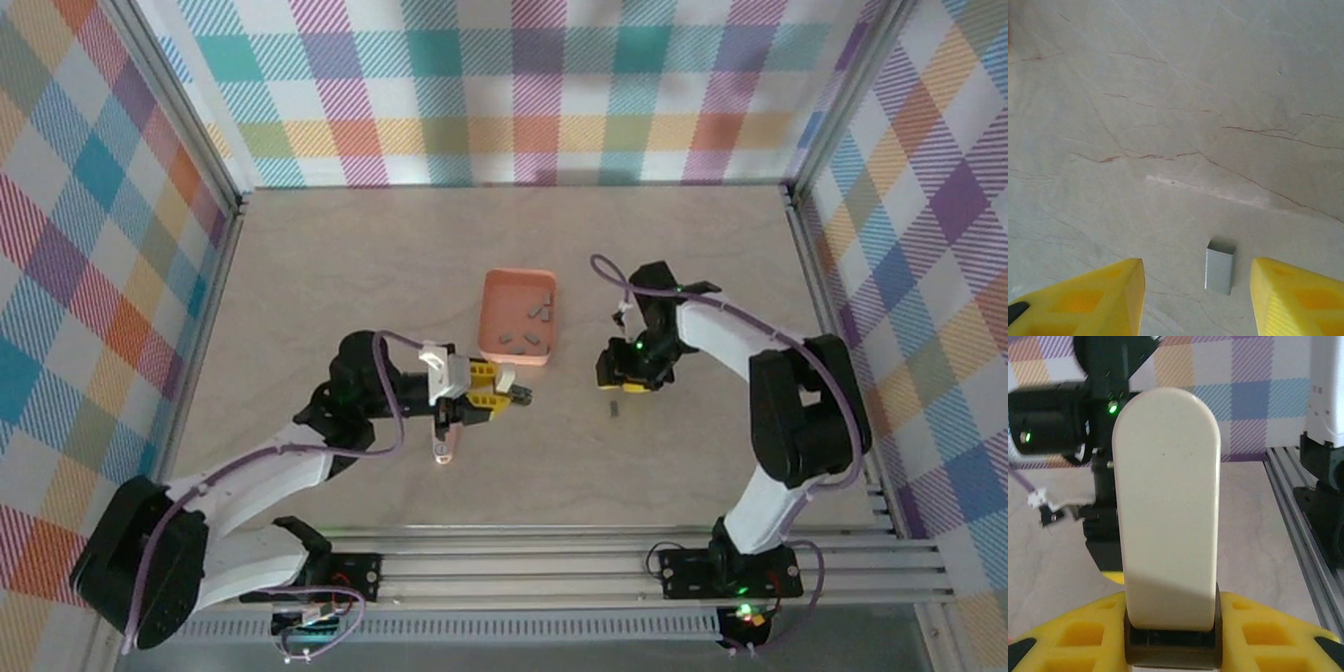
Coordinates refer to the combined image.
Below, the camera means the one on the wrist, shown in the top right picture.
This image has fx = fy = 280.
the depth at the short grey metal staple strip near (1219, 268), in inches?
Its depth is about 5.2 in.
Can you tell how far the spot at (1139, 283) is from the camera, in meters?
0.086 m from the camera.
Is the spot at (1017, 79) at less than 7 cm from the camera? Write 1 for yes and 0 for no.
0
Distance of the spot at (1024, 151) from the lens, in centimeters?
Around 15.5 cm.
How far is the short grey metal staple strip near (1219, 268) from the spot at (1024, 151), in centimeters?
Close to 12.1 cm.
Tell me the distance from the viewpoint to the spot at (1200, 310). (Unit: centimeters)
It's roughly 15.0 cm from the lens.
